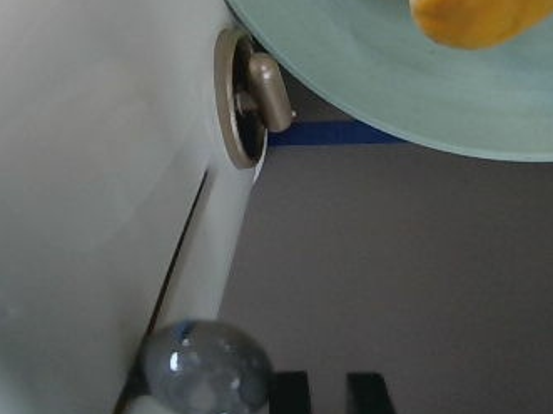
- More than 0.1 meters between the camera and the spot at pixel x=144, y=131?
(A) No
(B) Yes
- (B)
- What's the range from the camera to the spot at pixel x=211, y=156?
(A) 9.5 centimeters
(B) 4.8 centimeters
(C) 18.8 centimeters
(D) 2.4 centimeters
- (C)
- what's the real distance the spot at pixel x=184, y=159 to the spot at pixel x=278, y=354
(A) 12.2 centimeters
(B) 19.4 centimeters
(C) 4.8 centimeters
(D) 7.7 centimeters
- (B)
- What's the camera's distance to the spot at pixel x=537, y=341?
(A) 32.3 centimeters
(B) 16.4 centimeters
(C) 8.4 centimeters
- (A)
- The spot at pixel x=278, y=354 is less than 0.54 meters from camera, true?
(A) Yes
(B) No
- (A)
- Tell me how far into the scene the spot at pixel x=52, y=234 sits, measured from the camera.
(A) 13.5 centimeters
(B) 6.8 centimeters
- (A)
